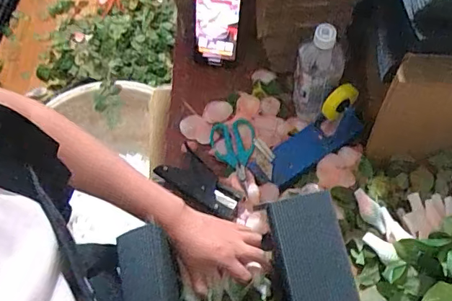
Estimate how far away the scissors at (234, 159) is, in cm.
75.9
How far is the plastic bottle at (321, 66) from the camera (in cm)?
70.7
